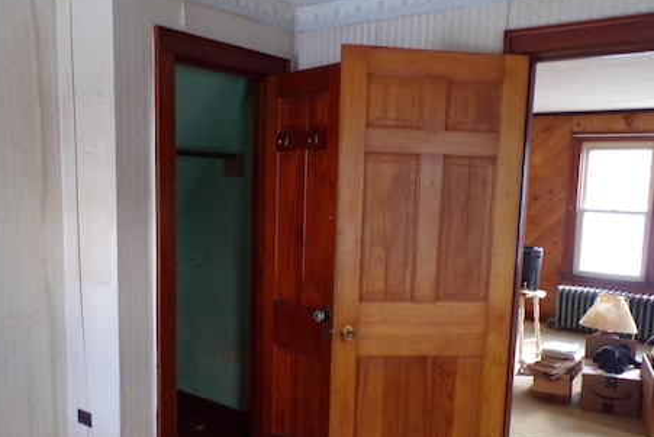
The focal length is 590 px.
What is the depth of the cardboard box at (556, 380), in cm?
426.2
